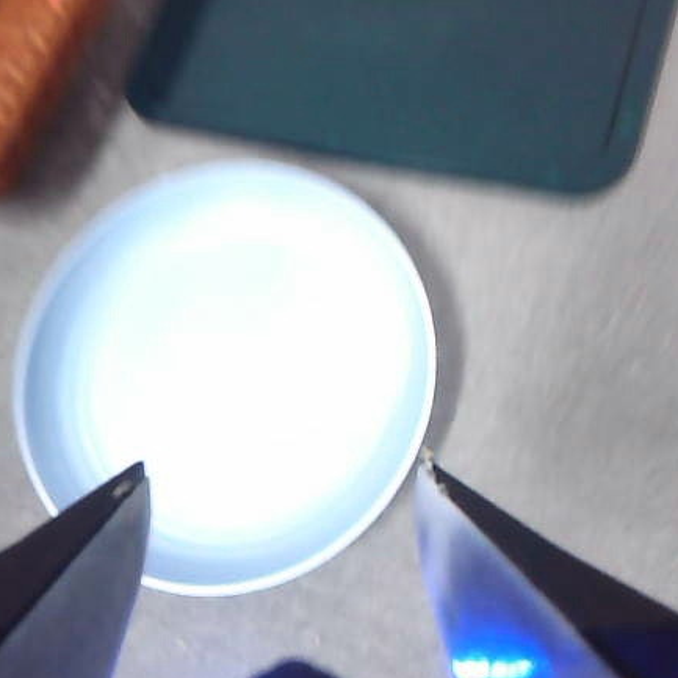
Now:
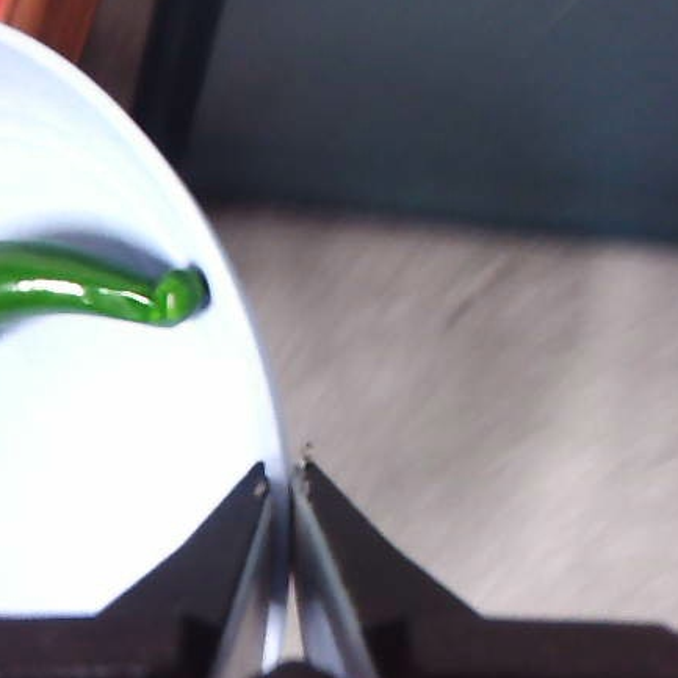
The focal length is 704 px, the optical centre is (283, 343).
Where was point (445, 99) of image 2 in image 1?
[360, 78]
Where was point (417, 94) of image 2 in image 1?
[342, 73]
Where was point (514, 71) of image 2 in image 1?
[406, 66]
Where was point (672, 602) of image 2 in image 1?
[465, 397]
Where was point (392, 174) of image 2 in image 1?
[319, 120]
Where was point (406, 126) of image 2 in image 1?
[333, 91]
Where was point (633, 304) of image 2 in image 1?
[462, 215]
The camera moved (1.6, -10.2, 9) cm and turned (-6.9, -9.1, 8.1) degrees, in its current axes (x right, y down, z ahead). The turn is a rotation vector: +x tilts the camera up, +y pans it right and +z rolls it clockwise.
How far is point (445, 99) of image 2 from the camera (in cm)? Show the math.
In image 1: (360, 78)
Lens distortion: small
Corrected for the turn = (360, 78) rotated by (6.9, 9.1, -8.1) degrees = (435, -50)
Disparity in y = -50 - 99 = -149 px
Pixels from centre = -50 - 343 = -393 px
Depth = (focal length · move down - pixels from centre · move ahead) / disparity = (704 · (-10.2) - (-393) · 9) / (-149) = (-7180.8 - (-3537)) / (-149) = -3643.8 / (-149) = 24.5 cm
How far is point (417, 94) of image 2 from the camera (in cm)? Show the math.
In image 1: (342, 73)
Lens distortion: small
Corrected for the turn = (342, 73) rotated by (6.9, 9.1, -8.1) degrees = (415, -51)
Disparity in y = -51 - 94 = -145 px
Pixels from centre = -51 - 343 = -394 px
Depth = (focal length · move down - pixels from centre · move ahead) / disparity = (704 · (-10.2) - (-394) · 9) / (-145) = (-7180.8 - (-3546)) / (-145) = -3634.8 / (-145) = 25.1 cm
